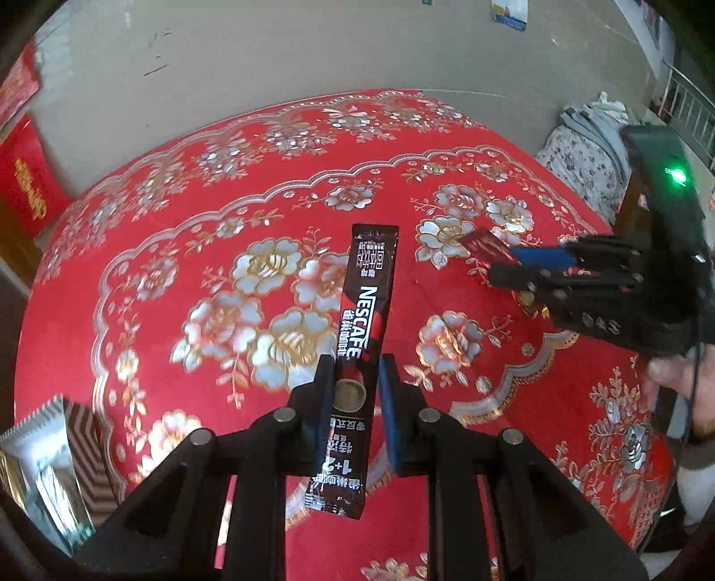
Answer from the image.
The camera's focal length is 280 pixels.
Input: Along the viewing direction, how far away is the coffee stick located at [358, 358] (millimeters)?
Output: Approximately 119 millimeters.
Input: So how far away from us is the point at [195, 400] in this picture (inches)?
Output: Approximately 5.8 inches.
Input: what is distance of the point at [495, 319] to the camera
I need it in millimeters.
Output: Approximately 185 millimeters.
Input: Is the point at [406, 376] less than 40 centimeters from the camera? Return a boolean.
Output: True
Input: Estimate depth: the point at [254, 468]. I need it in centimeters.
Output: Approximately 5.5 centimeters.
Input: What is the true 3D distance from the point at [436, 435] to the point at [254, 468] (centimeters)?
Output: Approximately 5.0 centimeters.
